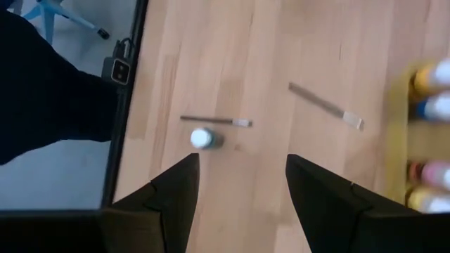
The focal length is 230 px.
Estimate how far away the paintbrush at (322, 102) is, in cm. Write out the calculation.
True size ~ 14.0 cm
Edges: (289, 85), (363, 125)
Size in the image = sqrt((363 - 289)**2 + (125 - 85)**2) = 84 px
Depth = focal length * true size / size in the image = 230 * 14.0 / 84 = 38.3 cm
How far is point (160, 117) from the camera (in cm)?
46.4
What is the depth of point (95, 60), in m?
1.533
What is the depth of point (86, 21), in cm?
145.8
